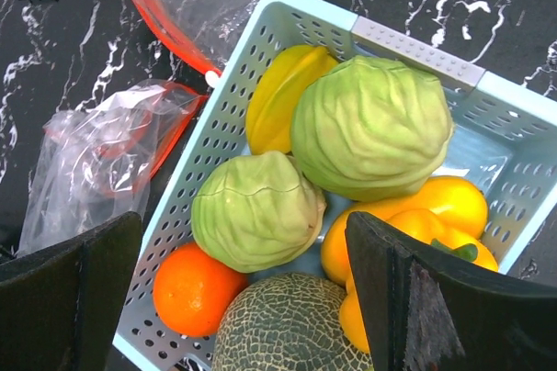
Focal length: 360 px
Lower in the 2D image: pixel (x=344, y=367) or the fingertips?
Pixel (x=344, y=367).
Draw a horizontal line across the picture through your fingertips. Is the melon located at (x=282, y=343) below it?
Yes.
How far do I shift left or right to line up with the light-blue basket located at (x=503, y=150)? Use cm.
19cm right.
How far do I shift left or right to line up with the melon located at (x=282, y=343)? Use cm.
2cm right.
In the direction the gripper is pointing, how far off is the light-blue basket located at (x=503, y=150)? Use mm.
99mm.
